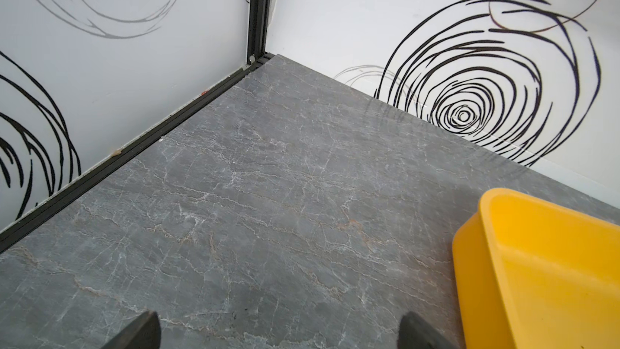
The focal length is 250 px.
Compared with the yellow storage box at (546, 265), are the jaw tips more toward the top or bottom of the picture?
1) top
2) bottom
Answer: 2) bottom
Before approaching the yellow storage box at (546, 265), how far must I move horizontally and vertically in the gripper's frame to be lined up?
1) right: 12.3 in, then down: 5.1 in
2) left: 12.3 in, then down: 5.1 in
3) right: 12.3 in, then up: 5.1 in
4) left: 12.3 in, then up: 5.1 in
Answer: 1) right: 12.3 in, then down: 5.1 in
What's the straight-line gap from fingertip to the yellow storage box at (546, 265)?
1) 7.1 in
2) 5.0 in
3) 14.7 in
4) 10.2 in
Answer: 3) 14.7 in
